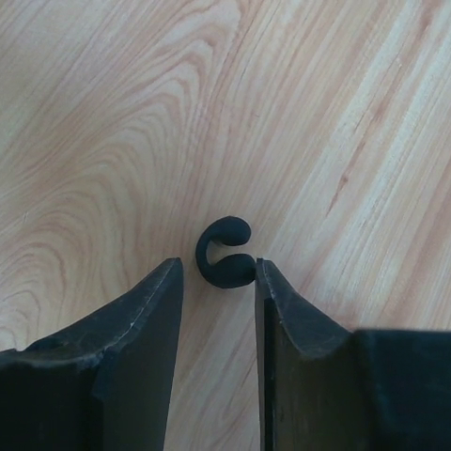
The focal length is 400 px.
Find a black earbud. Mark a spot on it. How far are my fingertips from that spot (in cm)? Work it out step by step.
Where the fingertips would meet: pixel (212, 272), depth ≈ 14.9 cm
Black earbud: pixel (231, 272), depth ≈ 15.9 cm
Forward = object depth - fingertip depth = 15.9 - 14.9 = 1.0 cm
Right of the fingertips ≈ 0.7 cm
Down from the fingertips ≈ 0.2 cm
Straight-line distance = sqrt(forward^2 + right^2 + down^2) = sqrt(1.0^2 + 0.7^2 + 0.2^2) = 1.2 cm
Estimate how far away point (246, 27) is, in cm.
16.4
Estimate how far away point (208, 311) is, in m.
0.159
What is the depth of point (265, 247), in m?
0.168
